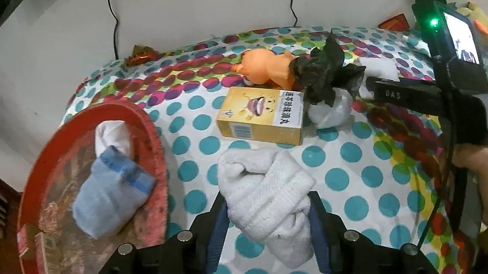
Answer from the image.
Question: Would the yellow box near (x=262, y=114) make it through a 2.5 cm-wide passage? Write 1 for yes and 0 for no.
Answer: 0

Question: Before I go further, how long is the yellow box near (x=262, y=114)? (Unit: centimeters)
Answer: 8.5 cm

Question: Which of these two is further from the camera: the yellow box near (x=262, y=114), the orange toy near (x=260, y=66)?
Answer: The orange toy

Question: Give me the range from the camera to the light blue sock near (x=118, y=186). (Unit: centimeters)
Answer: 15.4 cm

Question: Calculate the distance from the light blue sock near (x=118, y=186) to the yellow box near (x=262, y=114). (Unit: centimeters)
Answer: 15.8 cm

